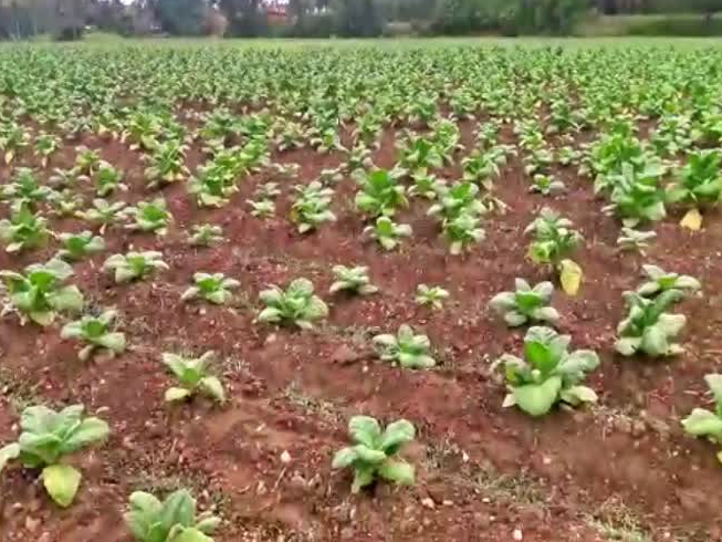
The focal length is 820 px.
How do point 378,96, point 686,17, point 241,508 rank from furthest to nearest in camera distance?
point 686,17 → point 378,96 → point 241,508

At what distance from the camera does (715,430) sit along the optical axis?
10.6 ft

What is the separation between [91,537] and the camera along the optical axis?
301 centimetres

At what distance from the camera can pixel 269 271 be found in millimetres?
5653

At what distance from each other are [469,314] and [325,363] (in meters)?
0.99

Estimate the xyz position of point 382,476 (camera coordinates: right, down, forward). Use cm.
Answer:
(8, 79, 318)

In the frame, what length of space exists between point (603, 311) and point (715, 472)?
65.7 inches

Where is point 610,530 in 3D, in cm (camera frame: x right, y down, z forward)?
(91, 94, 301)

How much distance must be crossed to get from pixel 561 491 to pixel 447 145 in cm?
600

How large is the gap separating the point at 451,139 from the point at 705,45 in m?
21.8

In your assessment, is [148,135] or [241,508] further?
[148,135]

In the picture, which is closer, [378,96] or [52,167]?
[52,167]

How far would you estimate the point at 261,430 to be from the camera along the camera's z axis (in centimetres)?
364

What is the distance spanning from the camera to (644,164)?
6.56 meters

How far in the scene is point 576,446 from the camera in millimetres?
3464

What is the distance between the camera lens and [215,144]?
31.7 feet

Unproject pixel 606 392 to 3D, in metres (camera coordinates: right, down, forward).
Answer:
(1.15, 0.57, 3.90)

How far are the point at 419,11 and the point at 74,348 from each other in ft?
165

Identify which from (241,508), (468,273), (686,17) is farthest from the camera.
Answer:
(686,17)

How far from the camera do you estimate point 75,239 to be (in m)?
5.61

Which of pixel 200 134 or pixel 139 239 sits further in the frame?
pixel 200 134

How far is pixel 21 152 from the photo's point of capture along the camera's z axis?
10.1 metres

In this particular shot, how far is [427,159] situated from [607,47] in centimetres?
2261
